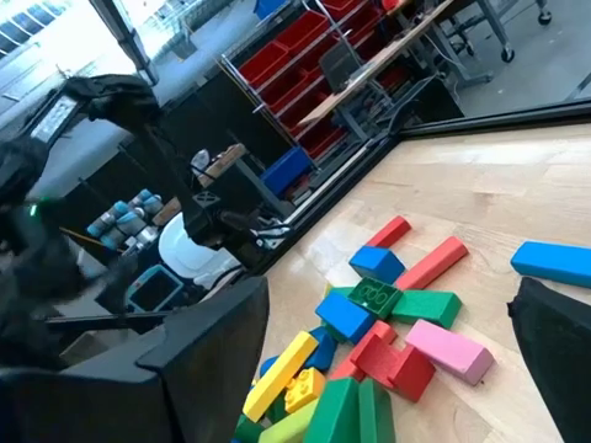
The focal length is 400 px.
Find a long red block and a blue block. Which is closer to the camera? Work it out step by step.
Long red block: pixel (416, 278), depth ≈ 37.8 cm
Blue block: pixel (580, 266), depth ≈ 26.5 cm
Comparison: 26.5 < 37.8
Closer: blue block
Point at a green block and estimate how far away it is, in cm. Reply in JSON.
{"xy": [430, 305], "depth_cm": 33.5}
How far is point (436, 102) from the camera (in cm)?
272.8
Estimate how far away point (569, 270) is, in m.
0.269
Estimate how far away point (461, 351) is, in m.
0.274
